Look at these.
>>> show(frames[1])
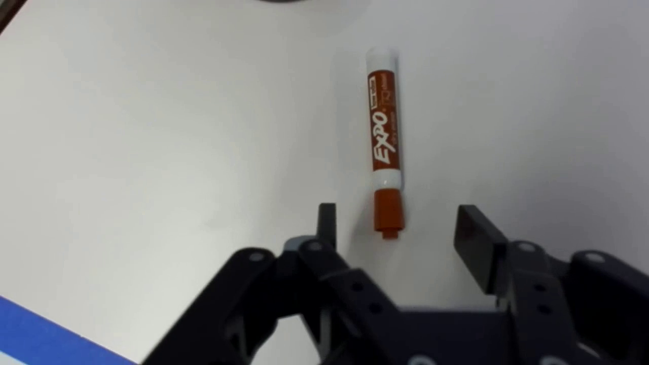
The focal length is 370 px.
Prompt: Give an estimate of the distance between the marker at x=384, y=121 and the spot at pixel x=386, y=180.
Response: 3.7 cm

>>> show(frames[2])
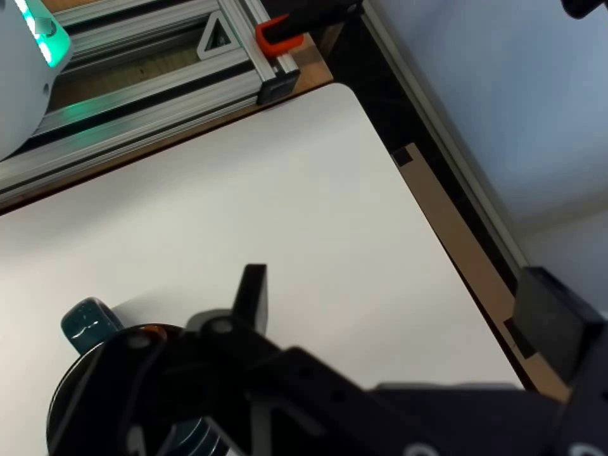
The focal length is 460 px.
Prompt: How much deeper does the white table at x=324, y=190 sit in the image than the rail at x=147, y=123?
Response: 6.8 cm

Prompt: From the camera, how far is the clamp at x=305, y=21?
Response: 39.5 cm

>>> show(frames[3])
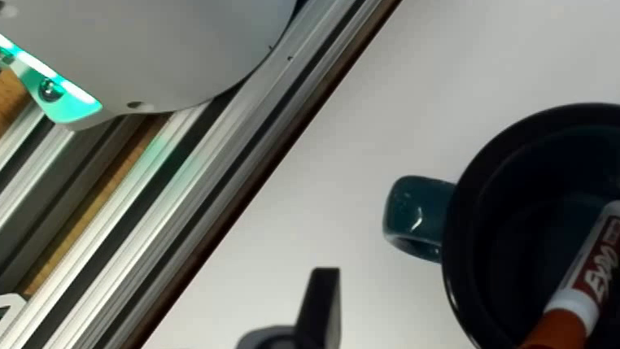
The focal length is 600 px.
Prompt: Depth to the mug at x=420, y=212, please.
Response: 22.5 cm

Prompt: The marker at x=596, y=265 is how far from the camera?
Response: 20.1 cm

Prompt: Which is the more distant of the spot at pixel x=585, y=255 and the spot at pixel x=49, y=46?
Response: the spot at pixel x=49, y=46

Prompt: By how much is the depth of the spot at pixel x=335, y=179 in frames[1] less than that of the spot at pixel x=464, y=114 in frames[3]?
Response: 8.2 cm

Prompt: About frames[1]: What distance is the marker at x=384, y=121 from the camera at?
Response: 22.8 cm

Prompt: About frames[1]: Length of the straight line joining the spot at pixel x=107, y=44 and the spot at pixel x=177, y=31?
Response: 4.7 cm

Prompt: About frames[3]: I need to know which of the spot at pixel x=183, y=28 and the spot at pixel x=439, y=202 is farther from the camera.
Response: the spot at pixel x=183, y=28

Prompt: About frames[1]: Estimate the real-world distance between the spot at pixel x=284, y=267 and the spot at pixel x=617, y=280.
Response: 9.7 cm

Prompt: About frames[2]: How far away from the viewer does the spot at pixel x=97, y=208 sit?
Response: 37.3 cm

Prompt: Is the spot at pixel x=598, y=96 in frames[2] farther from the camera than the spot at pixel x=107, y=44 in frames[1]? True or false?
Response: true

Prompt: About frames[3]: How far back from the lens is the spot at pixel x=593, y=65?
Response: 29.9 cm

